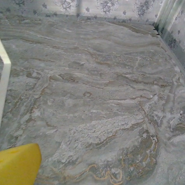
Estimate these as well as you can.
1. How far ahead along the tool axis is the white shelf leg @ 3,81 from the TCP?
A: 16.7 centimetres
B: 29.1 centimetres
A: 16.7 centimetres
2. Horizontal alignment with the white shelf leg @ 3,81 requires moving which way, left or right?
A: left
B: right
A: left
